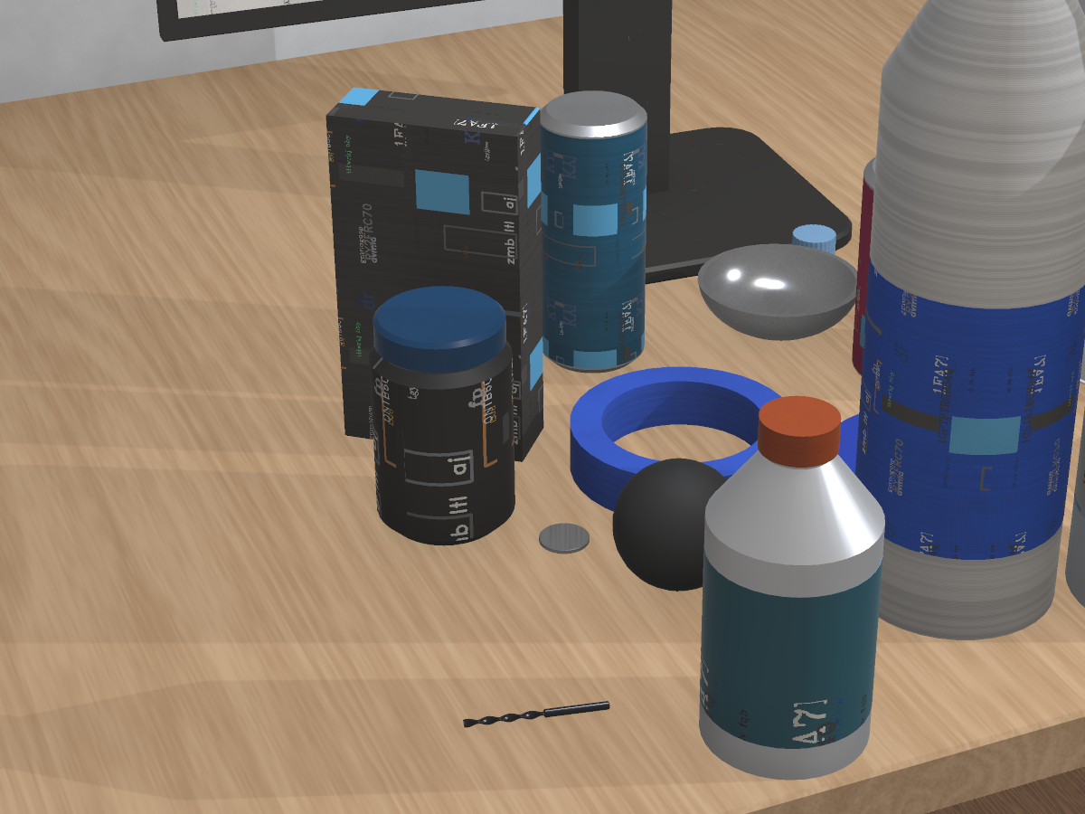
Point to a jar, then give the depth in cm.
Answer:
(442, 415), 100.0 cm

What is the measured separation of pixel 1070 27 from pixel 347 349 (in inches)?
15.28

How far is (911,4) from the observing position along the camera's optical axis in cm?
164.0

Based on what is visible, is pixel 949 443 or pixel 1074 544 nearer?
pixel 949 443

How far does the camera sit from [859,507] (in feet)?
2.815

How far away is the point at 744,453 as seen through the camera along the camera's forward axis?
106.0 centimetres

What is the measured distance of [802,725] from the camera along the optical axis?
88.1cm

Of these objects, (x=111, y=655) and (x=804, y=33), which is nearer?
(x=111, y=655)

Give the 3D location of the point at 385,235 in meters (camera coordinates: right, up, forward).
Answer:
(-0.071, 0.078, 1.063)

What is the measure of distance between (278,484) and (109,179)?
375mm

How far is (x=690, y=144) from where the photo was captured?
4.603 ft

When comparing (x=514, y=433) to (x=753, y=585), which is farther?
(x=514, y=433)

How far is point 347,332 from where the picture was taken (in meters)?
1.095

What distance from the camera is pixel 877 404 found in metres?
0.946

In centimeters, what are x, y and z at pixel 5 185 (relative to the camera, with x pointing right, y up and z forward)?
(-31.8, 13.1, 138.5)

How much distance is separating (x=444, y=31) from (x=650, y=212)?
338 millimetres

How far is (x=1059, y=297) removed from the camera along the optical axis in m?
0.902

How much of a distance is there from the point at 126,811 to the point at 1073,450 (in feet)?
1.589
